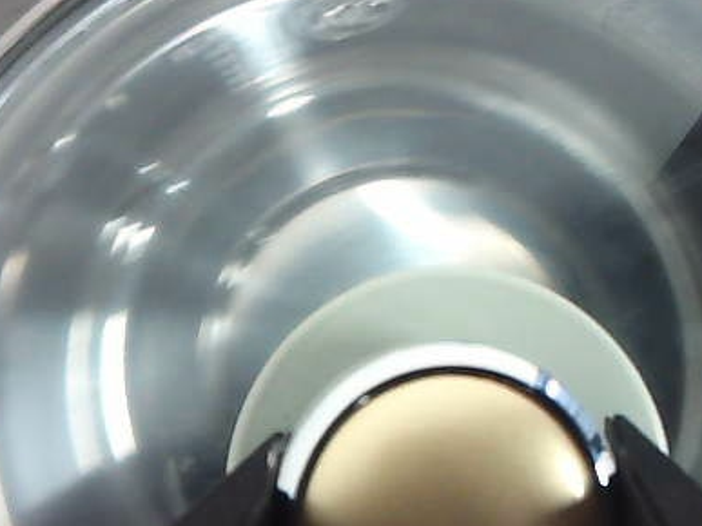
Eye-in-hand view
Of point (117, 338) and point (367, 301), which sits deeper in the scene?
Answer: point (117, 338)
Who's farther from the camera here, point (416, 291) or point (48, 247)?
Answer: point (48, 247)
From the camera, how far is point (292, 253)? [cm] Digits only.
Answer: 28.9
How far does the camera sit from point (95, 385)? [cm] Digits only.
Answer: 25.0
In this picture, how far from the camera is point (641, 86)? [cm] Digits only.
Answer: 22.0
